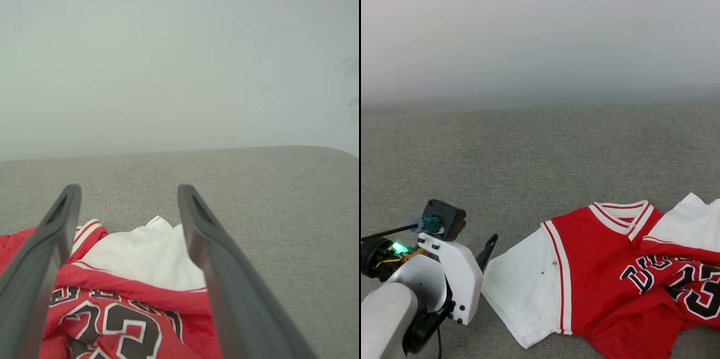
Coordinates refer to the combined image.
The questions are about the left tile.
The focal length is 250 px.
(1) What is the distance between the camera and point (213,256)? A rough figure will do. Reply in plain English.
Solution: Point (213,256) is at a depth of 8 cm.
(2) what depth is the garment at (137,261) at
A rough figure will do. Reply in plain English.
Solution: The garment at (137,261) has a depth from the camera of 24 cm.
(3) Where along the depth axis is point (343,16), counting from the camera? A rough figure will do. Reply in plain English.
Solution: Looking through the camera, point (343,16) is about 54 cm away.
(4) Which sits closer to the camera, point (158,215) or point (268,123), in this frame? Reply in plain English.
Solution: Looking at point (158,215) and point (268,123), the camera sits closer to point (158,215).
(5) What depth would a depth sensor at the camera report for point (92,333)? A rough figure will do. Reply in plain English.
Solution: The picture puts point (92,333) at a depth of 18 cm.
